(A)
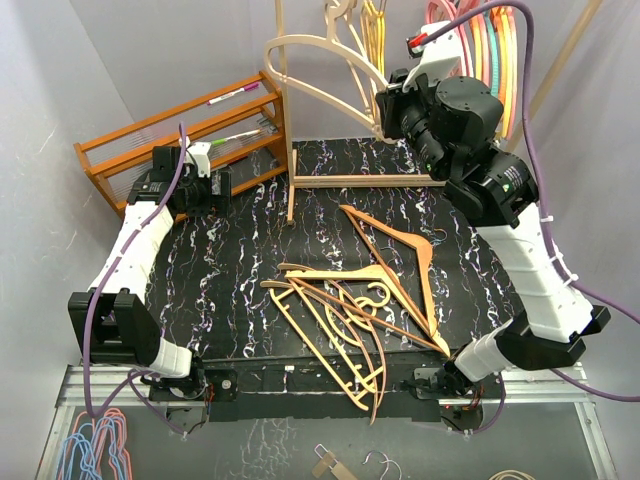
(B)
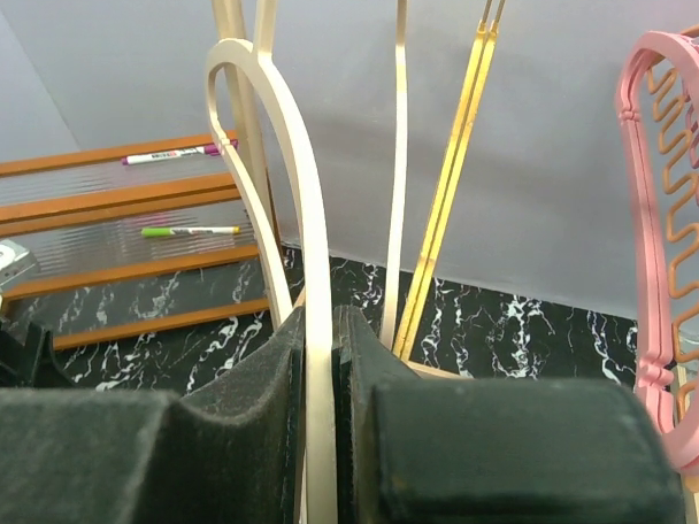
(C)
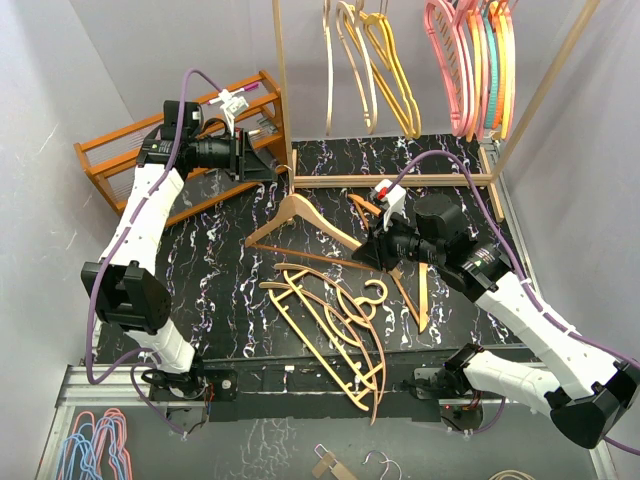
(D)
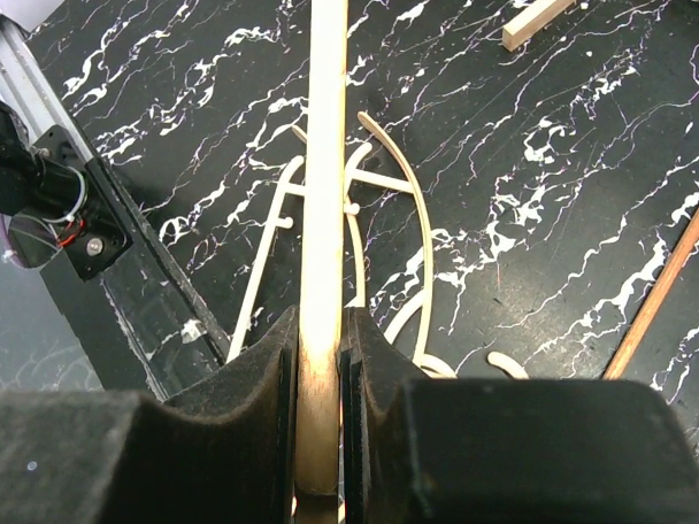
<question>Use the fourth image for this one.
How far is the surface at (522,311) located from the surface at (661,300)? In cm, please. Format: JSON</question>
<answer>{"result_cm": 9.9}</answer>
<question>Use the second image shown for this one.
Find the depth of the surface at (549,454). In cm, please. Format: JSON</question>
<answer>{"result_cm": 3.1}</answer>
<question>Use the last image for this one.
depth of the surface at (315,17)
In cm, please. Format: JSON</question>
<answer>{"result_cm": 13.2}</answer>
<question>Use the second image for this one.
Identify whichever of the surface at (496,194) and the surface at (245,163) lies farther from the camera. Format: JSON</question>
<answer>{"result": "surface at (496,194)"}</answer>
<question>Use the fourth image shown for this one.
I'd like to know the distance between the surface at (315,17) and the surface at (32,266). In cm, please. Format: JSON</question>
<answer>{"result_cm": 52.0}</answer>
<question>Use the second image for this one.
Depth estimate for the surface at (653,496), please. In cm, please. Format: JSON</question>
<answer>{"result_cm": 2.9}</answer>
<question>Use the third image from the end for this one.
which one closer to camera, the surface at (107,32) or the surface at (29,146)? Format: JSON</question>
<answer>{"result": "surface at (107,32)"}</answer>
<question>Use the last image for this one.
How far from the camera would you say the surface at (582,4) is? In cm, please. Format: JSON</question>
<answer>{"result_cm": 40.2}</answer>
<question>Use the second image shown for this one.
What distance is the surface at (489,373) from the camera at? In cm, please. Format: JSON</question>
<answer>{"result_cm": 69.7}</answer>
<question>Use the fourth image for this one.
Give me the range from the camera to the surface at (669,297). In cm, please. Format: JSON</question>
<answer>{"result_cm": 33.8}</answer>
